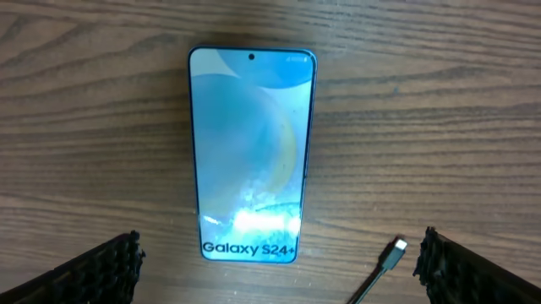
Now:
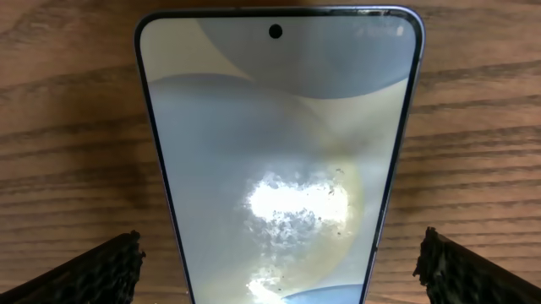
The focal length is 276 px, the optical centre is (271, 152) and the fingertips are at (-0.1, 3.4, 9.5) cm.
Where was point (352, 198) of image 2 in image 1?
[290, 143]
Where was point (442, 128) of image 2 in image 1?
[336, 109]
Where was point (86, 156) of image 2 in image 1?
[149, 117]
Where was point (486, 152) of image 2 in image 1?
[360, 123]
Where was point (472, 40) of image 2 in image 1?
[344, 66]
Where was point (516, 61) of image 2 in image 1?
[366, 76]
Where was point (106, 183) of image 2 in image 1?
[156, 133]
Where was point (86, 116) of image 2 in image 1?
[154, 94]
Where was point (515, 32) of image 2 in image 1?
[362, 63]
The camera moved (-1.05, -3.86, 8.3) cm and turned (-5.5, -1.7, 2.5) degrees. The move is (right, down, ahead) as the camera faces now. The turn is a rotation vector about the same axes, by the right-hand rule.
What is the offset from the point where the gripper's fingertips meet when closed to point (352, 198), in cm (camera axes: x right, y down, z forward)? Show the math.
Match in image 1: (290, 143)
Lens distortion: small
Without the rotation = (290, 143) rotated by (5.5, 1.7, -2.5) degrees = (297, 115)
Parallax in y = 115 - 198 = -83 px
Pixels from centre = 115 - 152 = -37 px
Depth = (focal length * move down - pixels from centre * move ahead) / parallax = (276 * (-3.86) - (-37) * 8.3) / (-83) = (-1065.36 - (-307.1)) / (-83) = -758.26 / (-83) = 9.1 cm
Right of the camera = (x - centre x) * depth / focal length = (352 - 271) * 9.1 / 276 = 2.7 cm
Down from the camera = (y - centre y) * depth / focal length = (198 - 152) * 9.1 / 276 = 1.5 cm
Offset = (right, down, depth) - fingertips = (2.7, 1.5, 9.1) - (-0.1, 3.4, 9.5) = (2.8, -1.9, -0.4) cm
Is that point where the fingertips would close? no
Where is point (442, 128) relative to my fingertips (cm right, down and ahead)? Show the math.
Match in image 1: (336, 109)
Lens distortion: small
Without the rotation = (336, 109) rotated by (5.5, 1.7, -2.5) degrees = (344, 78)
Parallax in x = 344 - 442 = -98 px
Pixels from centre = 344 - 271 = 73 px
Depth = (focal length * move right - pixels from centre * move ahead) / parallax = (276 * (-1.05) - 73 * 8.3) / (-98) = (-289.8 - 605.9) / (-98) = -895.7 / (-98) = 9.1 cm
Right of the camera = (x - centre x) * depth / focal length = (442 - 271) * 9.1 / 276 = 5.6 cm
Down from the camera = (y - centre y) * depth / focal length = (128 - 152) * 9.1 / 276 = -0.8 cm
Offset = (right, down, depth) - fingertips = (5.6, -0.8, 9.1) - (-0.1, 3.4, 9.5) = (5.7, -4.2, -0.4) cm
Is that point where the fingertips would close? no
